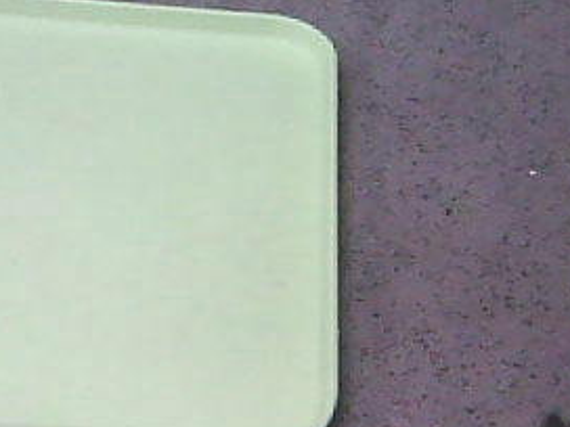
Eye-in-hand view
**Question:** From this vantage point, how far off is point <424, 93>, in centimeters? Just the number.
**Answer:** 49.9

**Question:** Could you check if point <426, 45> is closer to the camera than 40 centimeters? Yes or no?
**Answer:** No.

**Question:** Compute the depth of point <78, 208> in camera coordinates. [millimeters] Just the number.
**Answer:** 418

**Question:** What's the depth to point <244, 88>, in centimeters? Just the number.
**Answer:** 48.7

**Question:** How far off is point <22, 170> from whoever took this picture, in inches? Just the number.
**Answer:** 16.9

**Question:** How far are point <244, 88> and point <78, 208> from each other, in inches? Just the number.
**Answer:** 4.3

